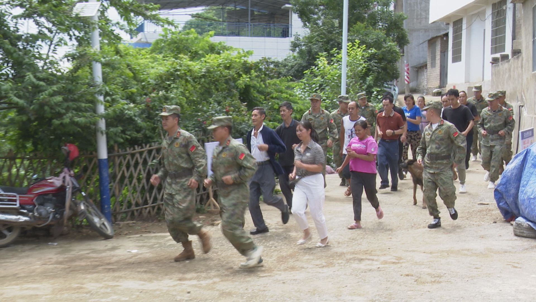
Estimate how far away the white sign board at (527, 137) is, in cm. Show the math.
Endpoints: (533, 127), (520, 150)
Actual size ≈ 39.2 cm
Size in pixels = √((533 - 520)² + (150 - 127)²) = 26 px
Focal length ≈ 550 px
Depth = focal length · actual size / size in pixels = 550 · 39.2 / 26 = 829.2 cm
